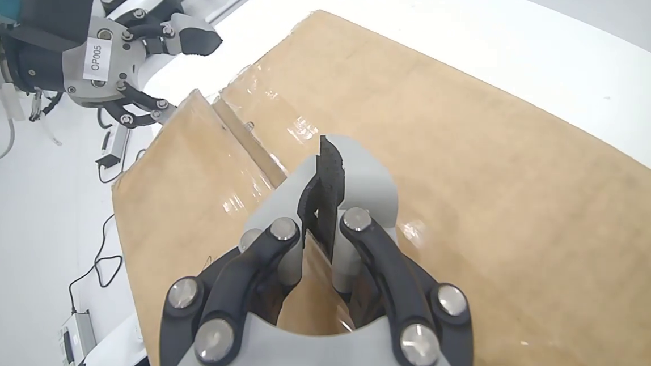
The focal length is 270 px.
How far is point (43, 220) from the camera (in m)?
1.519
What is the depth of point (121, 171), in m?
1.468
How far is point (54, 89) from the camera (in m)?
0.213
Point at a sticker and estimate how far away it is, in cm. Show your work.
Position in the image: (97, 60)
Endpoints: (95, 80), (100, 39)
Span in the image = √((100 − 95)² + (80 − 39)²) = 41 px
Real span ≈ 3.4 cm
Depth = focal length × real span ÷ span in the image = 270 × 3.4 ÷ 41 = 22.4 cm
